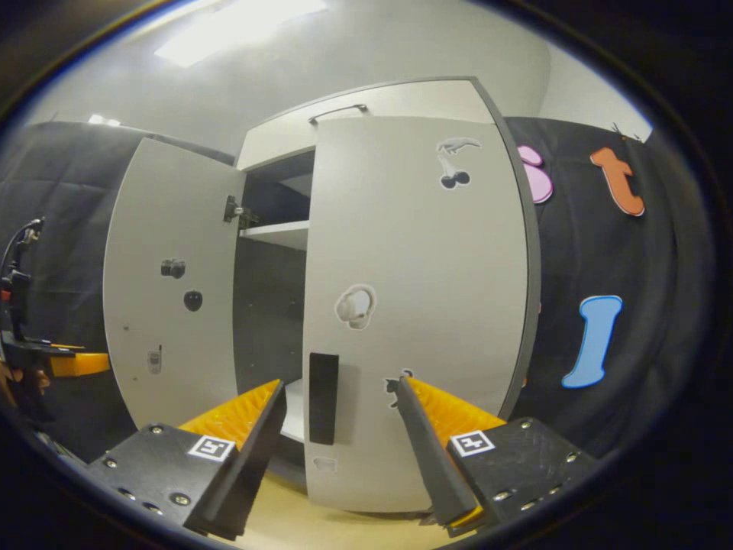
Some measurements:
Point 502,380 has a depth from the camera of 0.212 meters.
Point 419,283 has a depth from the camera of 0.235 meters.
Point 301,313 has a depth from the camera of 0.679 meters.
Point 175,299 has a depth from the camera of 0.307 meters.
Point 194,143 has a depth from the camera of 0.672 meters.
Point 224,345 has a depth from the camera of 0.402 meters.
